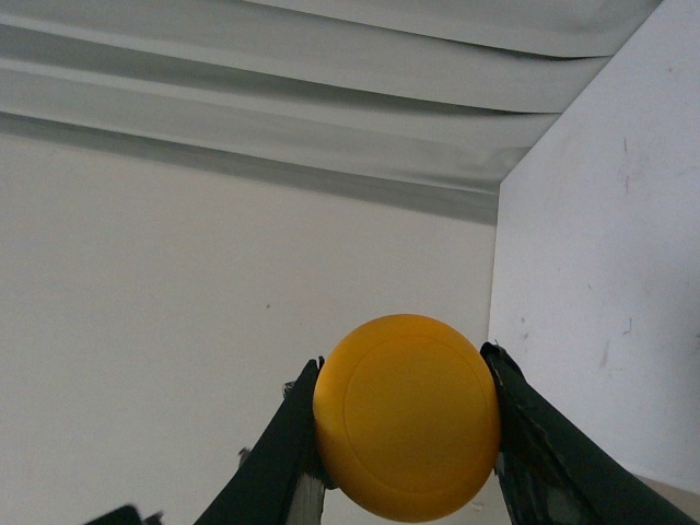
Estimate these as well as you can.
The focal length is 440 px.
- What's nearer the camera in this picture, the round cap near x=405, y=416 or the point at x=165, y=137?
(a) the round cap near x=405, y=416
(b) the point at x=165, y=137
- a
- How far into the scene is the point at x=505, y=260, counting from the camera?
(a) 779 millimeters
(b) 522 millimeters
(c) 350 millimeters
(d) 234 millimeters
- a
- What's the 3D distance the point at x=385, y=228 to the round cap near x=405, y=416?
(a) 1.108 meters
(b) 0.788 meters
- b
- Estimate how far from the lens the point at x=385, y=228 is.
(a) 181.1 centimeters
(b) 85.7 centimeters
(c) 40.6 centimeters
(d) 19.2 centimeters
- b
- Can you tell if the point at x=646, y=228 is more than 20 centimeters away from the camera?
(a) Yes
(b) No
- a
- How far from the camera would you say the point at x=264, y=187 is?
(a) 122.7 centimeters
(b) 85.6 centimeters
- b
